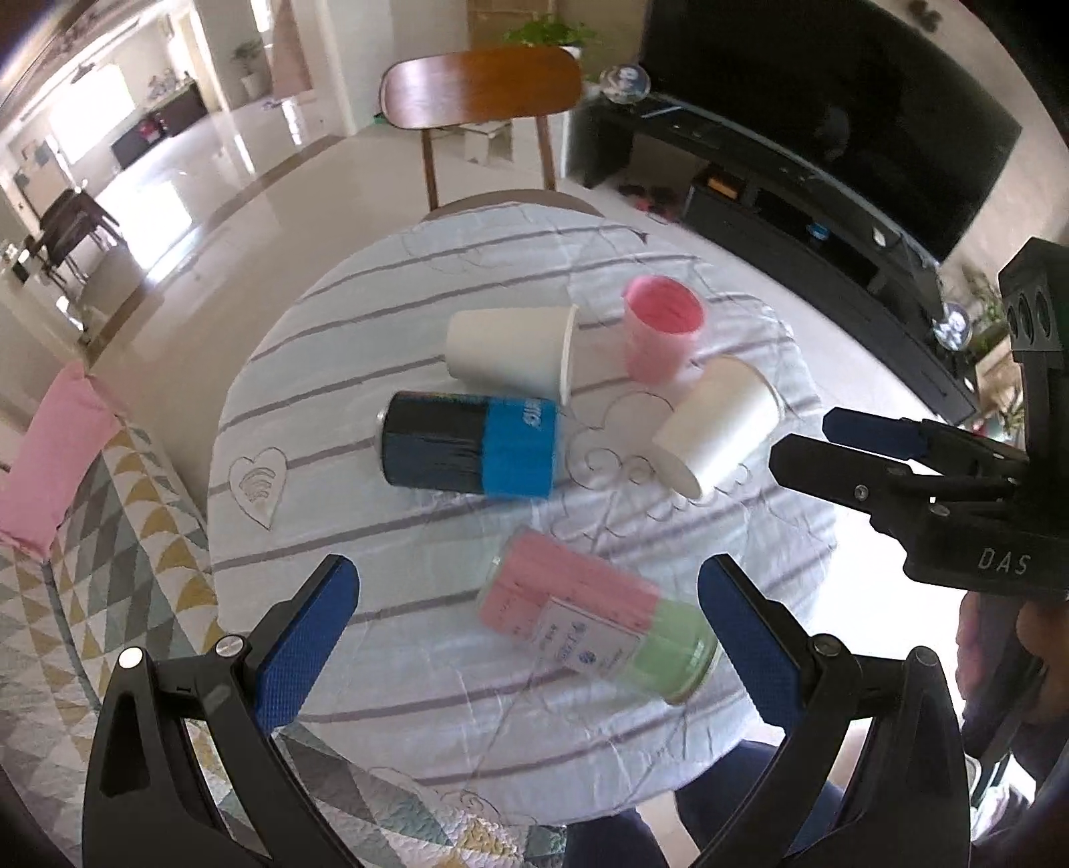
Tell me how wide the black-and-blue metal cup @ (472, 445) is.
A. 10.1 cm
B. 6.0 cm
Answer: B. 6.0 cm
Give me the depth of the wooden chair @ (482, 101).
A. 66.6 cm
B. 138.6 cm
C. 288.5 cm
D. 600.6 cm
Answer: A. 66.6 cm
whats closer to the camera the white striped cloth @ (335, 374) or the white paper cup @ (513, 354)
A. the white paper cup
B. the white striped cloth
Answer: A. the white paper cup
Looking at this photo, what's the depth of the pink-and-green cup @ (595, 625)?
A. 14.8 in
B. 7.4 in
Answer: B. 7.4 in
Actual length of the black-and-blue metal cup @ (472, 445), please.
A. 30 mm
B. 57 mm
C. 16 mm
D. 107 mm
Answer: D. 107 mm
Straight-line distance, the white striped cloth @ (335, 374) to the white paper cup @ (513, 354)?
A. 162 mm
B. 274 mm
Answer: A. 162 mm
